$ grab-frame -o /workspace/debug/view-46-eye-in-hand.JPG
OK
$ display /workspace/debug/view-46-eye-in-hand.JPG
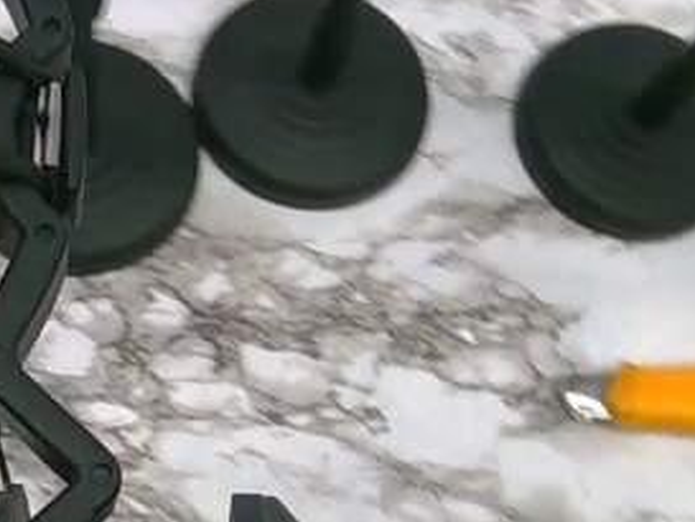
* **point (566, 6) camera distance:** 53.4 centimeters.
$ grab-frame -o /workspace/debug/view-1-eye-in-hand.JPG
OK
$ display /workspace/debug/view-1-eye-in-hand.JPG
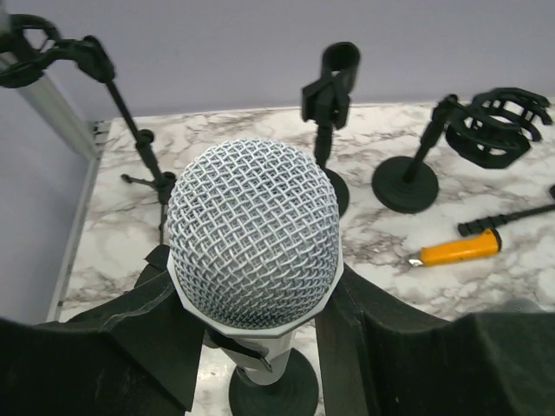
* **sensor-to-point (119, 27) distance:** 51.9 centimeters.
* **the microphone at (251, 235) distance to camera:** 8.3 centimeters.
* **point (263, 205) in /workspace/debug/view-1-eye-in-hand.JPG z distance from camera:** 8.6 centimeters.
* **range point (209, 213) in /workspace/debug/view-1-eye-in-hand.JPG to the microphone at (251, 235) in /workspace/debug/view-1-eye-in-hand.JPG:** 1.2 centimeters.
